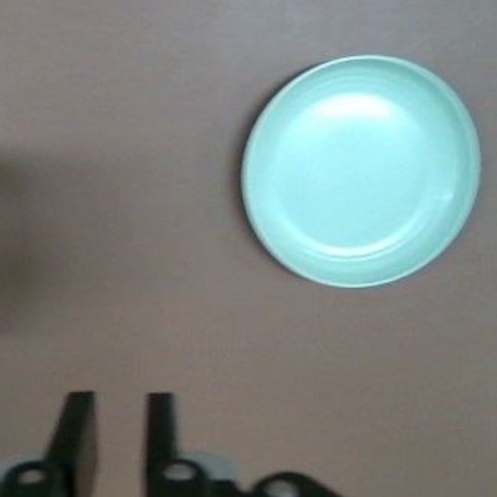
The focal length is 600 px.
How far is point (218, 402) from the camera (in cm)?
57.1
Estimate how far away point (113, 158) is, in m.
0.525
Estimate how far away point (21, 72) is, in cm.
51.0
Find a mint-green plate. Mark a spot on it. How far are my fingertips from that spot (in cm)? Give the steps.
Where the fingertips would meet: at (127, 409), depth ≈ 15.5 cm
Mint-green plate: at (361, 169), depth ≈ 52.1 cm
Ahead = object depth − fingertip depth = 52.1 − 15.5 = 36.6 cm
Right of the fingertips ≈ 18.0 cm
Down from the fingertips ≈ -8.2 cm
Distance = √(ahead² + right² + down²) = √(36.6² + 18.0² + (-8.2)²) = 41.6 cm
